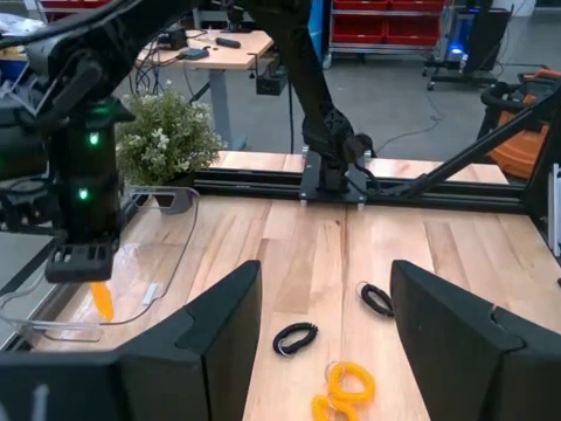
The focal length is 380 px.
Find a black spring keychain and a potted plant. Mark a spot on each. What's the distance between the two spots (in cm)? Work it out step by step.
Black spring keychain: pixel (284, 350), depth ~ 46.5 cm
Potted plant: pixel (170, 144), depth ~ 58.8 cm
Offset in the image plane ~ 33.0 cm
Depth offset = 58.8 - 46.5 = 12.3 cm
Straight-line distance = sqrt(offset in the image plane**2 + depth offset**2) = sqrt(33.0**2 + 12.3**2) = 35.2 cm
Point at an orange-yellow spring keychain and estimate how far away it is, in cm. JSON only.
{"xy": [341, 399], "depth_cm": 41.3}
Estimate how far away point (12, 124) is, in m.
0.308
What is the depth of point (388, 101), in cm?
342.5
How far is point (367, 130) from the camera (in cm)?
292.5
